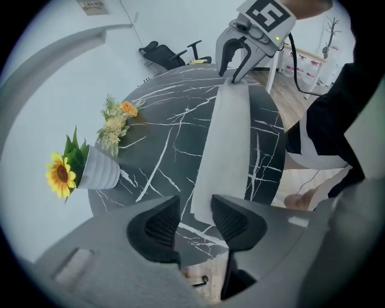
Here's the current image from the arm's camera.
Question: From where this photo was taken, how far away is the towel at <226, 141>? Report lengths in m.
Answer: 0.150m

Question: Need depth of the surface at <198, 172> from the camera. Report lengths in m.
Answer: 0.149m

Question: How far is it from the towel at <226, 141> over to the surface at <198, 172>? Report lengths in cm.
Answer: 7.0cm

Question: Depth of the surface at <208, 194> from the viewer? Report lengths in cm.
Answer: 13.7cm

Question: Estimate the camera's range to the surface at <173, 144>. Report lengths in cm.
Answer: 18.6cm

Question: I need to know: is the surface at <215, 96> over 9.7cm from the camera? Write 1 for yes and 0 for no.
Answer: 1

